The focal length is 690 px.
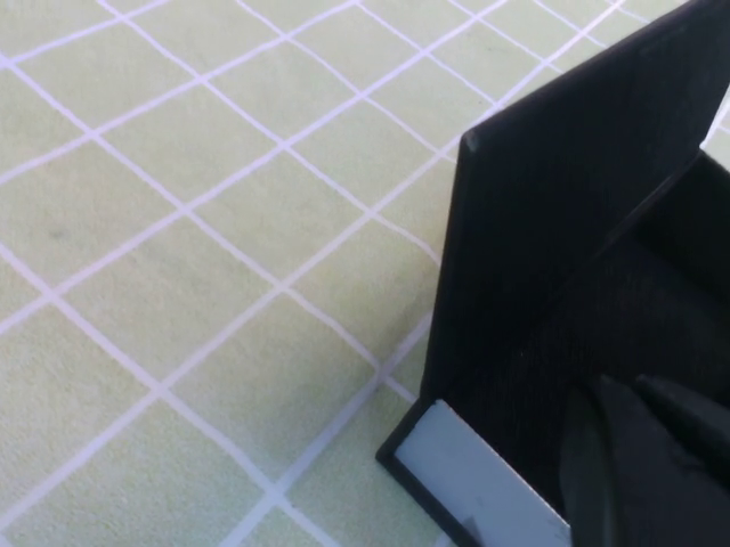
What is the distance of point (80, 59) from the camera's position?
23.9 centimetres

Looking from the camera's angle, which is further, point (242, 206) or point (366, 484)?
point (242, 206)

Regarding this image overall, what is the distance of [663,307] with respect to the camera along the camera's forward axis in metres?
0.216

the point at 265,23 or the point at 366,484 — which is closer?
the point at 366,484

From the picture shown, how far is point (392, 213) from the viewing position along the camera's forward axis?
237 millimetres

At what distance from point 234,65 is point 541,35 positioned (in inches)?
6.21

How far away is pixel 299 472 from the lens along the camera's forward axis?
0.567 feet

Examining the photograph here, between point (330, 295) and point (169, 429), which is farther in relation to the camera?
point (330, 295)

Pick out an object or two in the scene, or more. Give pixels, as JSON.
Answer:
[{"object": "case", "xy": [570, 228]}]

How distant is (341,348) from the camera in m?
0.198

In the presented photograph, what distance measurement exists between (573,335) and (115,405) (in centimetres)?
12.6

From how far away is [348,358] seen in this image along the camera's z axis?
19.6 cm

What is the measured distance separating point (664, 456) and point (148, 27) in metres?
0.238

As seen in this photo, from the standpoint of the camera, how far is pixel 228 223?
214mm

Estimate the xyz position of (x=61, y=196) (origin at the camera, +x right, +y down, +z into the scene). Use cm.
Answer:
(-8.8, -2.5, 20.3)

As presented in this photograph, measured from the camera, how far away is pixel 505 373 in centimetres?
18.5

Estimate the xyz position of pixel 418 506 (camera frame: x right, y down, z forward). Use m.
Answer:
(0.015, 0.057, 0.176)
